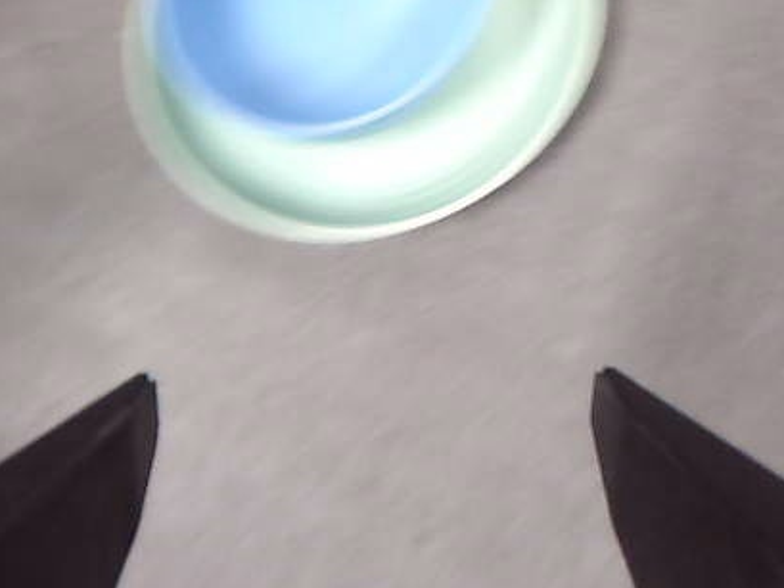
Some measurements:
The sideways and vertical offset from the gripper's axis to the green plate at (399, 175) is 1.1 centimeters right and 5.4 centimeters down.
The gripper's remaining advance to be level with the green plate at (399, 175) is 24.2 centimeters.
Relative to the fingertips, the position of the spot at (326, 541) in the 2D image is lower.
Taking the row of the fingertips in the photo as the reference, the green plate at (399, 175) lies above it.
